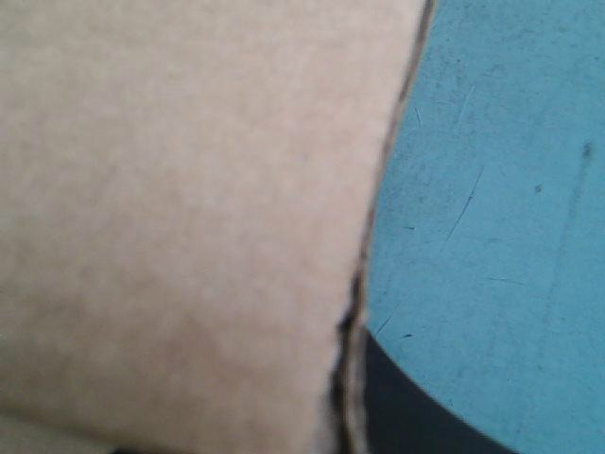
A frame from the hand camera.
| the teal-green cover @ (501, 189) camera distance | 25.7 cm. |
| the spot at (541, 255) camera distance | 24.8 cm. |
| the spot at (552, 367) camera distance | 23.5 cm. |
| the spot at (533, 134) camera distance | 26.5 cm. |
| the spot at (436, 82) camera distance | 27.2 cm. |
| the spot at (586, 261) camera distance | 24.7 cm. |
